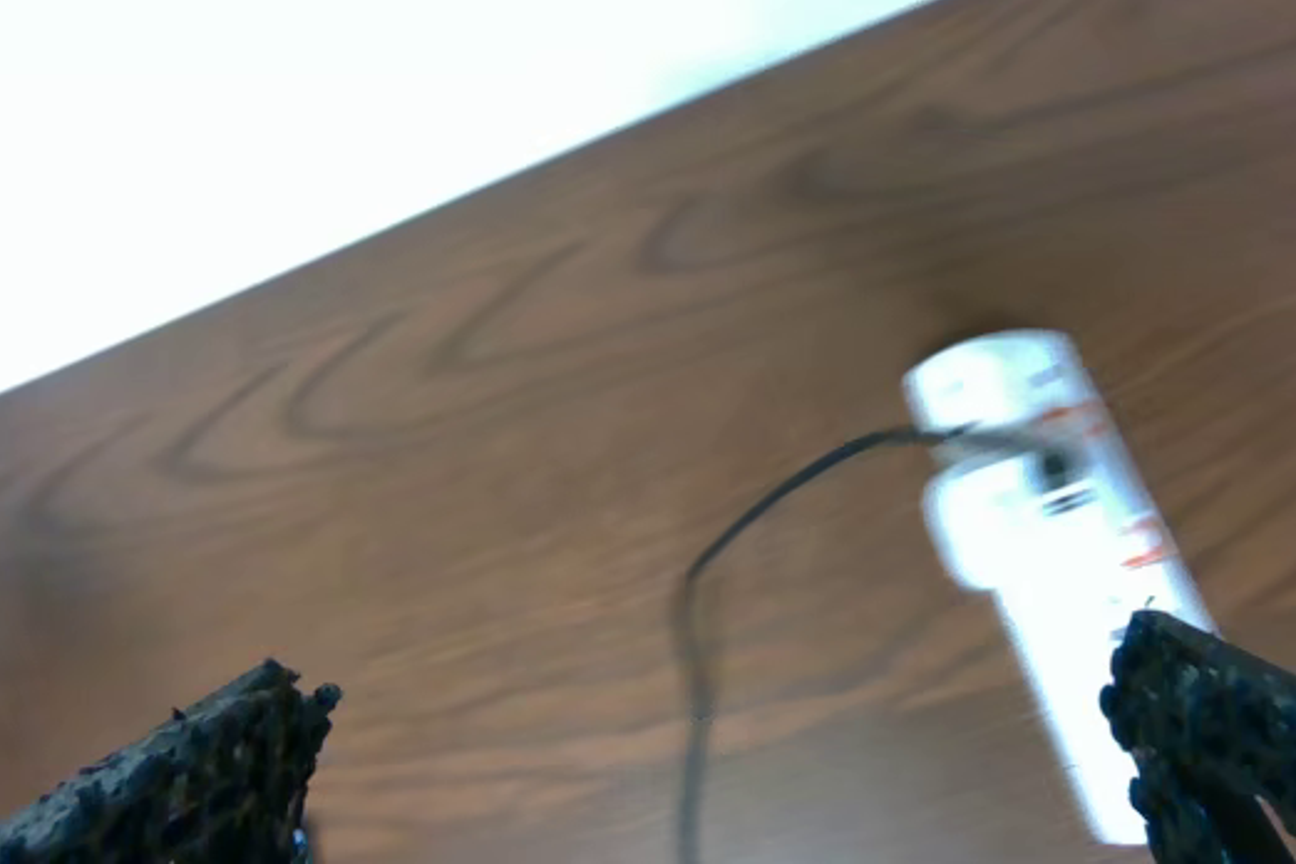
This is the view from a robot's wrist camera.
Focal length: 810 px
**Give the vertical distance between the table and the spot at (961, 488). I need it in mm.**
Its height is 58 mm.

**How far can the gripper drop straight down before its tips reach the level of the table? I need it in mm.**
I'd estimate 291 mm.

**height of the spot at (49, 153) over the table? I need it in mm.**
Its height is 146 mm.

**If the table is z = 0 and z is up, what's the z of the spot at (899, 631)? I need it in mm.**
It's 0 mm up.

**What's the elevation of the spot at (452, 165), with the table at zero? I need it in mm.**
Its height is 27 mm.

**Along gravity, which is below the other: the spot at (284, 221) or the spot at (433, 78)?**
It's the spot at (284, 221).

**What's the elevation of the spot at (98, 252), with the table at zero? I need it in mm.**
It's 78 mm up.

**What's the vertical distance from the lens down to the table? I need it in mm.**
It's 388 mm up.

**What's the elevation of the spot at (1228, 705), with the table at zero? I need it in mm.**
It's 300 mm up.

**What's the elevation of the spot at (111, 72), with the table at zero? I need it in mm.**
It's 167 mm up.

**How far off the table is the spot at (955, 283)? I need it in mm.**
It's 0 mm up.

